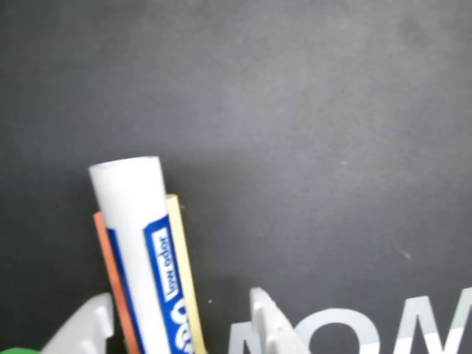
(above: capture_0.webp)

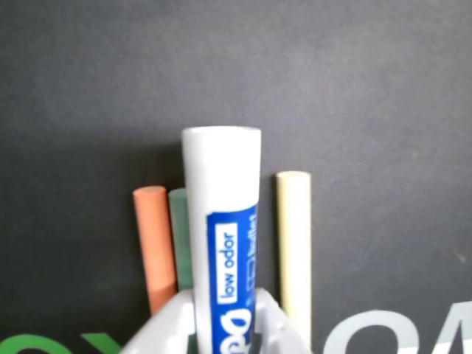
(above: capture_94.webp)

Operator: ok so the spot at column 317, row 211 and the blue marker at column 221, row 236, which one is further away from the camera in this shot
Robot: The spot at column 317, row 211
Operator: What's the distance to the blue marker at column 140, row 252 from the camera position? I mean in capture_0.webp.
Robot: Roughly 6.9 cm
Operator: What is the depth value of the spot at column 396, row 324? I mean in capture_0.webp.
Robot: Roughly 10.3 cm
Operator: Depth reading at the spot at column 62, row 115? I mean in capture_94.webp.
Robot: Roughly 7.3 cm
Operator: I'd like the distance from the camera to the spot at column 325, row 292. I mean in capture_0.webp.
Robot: Roughly 10.0 cm
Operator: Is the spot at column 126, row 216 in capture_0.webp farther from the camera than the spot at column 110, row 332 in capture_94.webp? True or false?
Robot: False
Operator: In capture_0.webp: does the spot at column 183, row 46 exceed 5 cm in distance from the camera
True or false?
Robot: True
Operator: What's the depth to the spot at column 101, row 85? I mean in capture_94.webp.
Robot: Roughly 7.0 cm
